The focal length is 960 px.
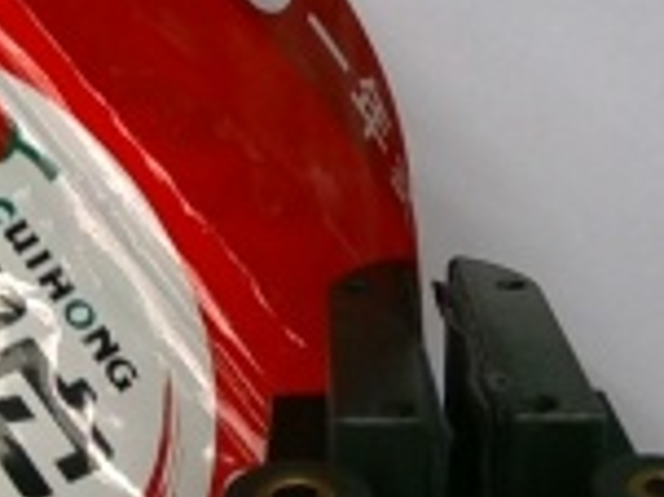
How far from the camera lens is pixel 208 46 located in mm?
122

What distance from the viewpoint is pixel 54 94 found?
0.116m

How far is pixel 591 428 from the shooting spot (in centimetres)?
7.7

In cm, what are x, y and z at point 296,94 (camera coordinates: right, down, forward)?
(-0.4, -1.9, 12.1)

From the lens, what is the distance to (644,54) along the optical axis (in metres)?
0.154

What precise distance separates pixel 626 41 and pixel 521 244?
0.043 metres

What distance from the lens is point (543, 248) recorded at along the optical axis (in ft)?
0.447

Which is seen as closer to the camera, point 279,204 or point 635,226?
point 279,204

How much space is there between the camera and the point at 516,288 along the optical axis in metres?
0.101

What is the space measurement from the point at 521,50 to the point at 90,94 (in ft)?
0.230

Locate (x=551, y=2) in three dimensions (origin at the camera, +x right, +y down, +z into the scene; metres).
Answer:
(0.036, -0.040, 0.157)

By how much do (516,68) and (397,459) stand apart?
0.292 feet

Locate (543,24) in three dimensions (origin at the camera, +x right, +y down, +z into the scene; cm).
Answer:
(3.4, -3.6, 15.5)

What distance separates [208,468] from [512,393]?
48 mm

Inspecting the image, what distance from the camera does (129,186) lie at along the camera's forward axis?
111 mm

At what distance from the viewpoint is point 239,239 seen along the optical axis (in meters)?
0.110

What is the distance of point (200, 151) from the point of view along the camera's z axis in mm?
115

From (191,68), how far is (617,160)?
66 millimetres

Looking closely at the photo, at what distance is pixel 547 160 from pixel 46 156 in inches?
2.83
